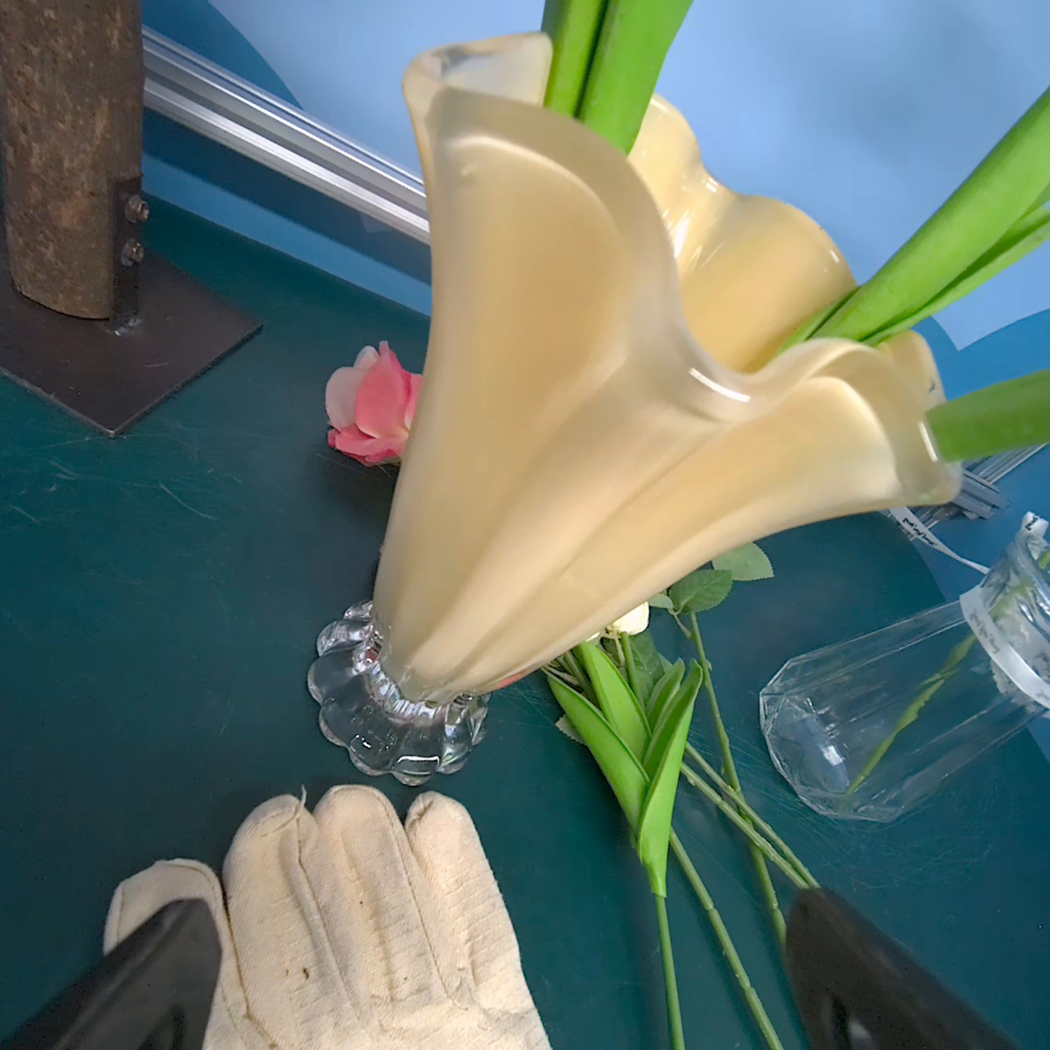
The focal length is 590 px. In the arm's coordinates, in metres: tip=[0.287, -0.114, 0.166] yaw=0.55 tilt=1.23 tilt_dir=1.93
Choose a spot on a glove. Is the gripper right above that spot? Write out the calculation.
Glove: at (367, 938)
Where the gripper would land: (300, 1001)
Offset right in the picture ≈ 0.020 m
Offset up in the picture ≈ 0.019 m
Picture right, in the arm's axes = (cos(yaw), sin(yaw)) = (cos(0.55), sin(0.55)) = (0.853, 0.523)
Picture up, in the arm's axes = (-sin(yaw), cos(yaw)) = (-0.523, 0.853)
Move = offset right × picture right + offset up × picture up = 0.020 × (0.853, 0.523) + 0.019 × (-0.523, 0.853) = (0.007, 0.027) m
New position = tip + move = (0.287, -0.114) + (0.007, 0.027) = (0.294, -0.087) m
Length of the move = √(0.007² + 0.027²) = 0.028 m
Lined up (within 0.02 m)? 0.028 ≥ 0.02, so no
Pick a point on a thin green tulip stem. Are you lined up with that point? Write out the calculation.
Thin green tulip stem: at (740, 975)
Where the gripper would land: (300, 1001)
Offset right in the picture ≈ 0.205 m
Offset up in the picture ≈ 0.019 m
Picture right, in the arm's axes = (cos(yaw), sin(yaw)) = (cos(0.55), sin(0.55)) = (0.853, 0.523)
Picture up, in the arm's axes = (-sin(yaw), cos(yaw)) = (-0.523, 0.853)
Move = offset right × picture right + offset up × picture up = 0.205 × (0.853, 0.523) + 0.019 × (-0.523, 0.853) = (0.165, 0.123) m
New position = tip + move = (0.287, -0.114) + (0.165, 0.123) = (0.452, 0.009) m
Length of the move = √(0.165² + 0.123²) = 0.206 m
Lined up (within 0.02 m)? 0.206 ≥ 0.02, so no
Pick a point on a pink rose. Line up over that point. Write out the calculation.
Pink rose: at (367, 391)
Where the gripper would land: (300, 1001)
Offset right in the picture ≈ -0.028 m (measured in the arm's xy plane; from this camera angle, the point appears right of the landing spot)
Offset up in the picture ≈ 0.254 m
Picture right, in the arm's axes = (cos(yaw), sin(yaw)) = (cos(0.55), sin(0.55)) = (0.853, 0.523)
Picture up, in the arm's axes = (-sin(yaw), cos(yaw)) = (-0.523, 0.853)
Move = offset right × picture right + offset up × picture up = -0.028 × (0.853, 0.523) + 0.254 × (-0.523, 0.853) = (-0.157, 0.202) m
New position = tip + move = (0.287, -0.114) + (-0.157, 0.202) = (0.130, 0.088) m
Length of the move = √((-0.157)² + 0.202²) = 0.256 m
Already lined up (within 0.02 m)? 0.256 ≥ 0.02, so no
